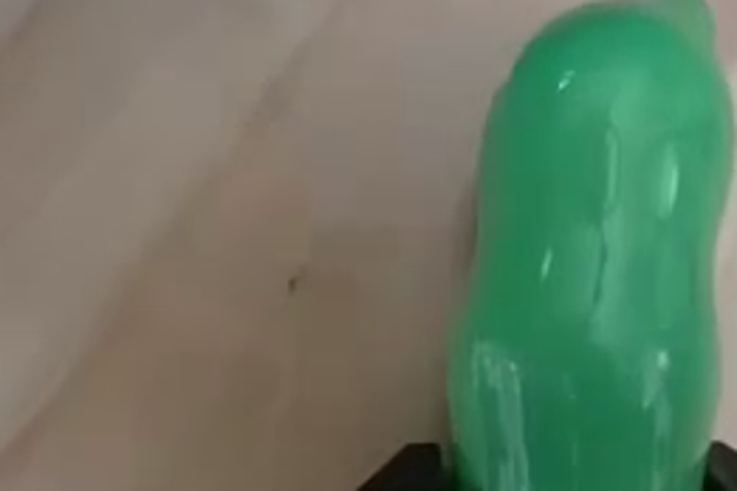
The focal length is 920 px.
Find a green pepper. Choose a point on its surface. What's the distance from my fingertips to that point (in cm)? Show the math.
Where the fingertips would meet: pixel (539, 488), depth ≈ 11.0 cm
Green pepper: pixel (588, 376), depth ≈ 7.7 cm
Ahead = object depth - fingertip depth = 7.7 - 11.0 = -3.3 cm
Right of the fingertips ≈ 0.1 cm
Down from the fingertips ≈ -1.5 cm
Straight-line distance = sqrt(ahead^2 + right^2 + down^2) = sqrt((-3.3)^2 + 0.1^2 + (-1.5)^2) = 3.6 cm
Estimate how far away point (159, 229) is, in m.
0.109
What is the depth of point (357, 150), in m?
0.112
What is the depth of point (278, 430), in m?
0.107
